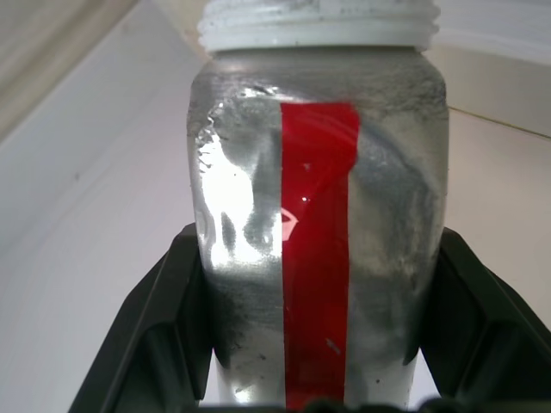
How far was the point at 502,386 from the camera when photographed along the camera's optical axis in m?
0.06

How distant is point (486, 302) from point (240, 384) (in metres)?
0.05

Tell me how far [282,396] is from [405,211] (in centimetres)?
4.5

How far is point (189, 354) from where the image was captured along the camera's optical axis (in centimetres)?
6.2

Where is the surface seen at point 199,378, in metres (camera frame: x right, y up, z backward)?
(-0.015, -0.034, -0.067)

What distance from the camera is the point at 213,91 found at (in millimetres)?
61

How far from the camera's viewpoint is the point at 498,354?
60mm

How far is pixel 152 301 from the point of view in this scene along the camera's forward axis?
0.199ft

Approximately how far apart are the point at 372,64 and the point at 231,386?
0.235ft

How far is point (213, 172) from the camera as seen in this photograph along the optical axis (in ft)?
0.20

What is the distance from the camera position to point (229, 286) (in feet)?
0.21

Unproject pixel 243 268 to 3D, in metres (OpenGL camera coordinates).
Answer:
(-0.006, -0.011, -0.062)

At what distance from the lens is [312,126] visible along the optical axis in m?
0.06

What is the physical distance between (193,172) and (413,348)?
0.06 metres

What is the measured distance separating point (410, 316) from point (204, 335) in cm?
4.2

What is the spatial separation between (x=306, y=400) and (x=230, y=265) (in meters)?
0.03

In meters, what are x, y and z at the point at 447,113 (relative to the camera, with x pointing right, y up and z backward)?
(0.031, 0.017, -0.061)

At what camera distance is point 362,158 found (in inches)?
2.19
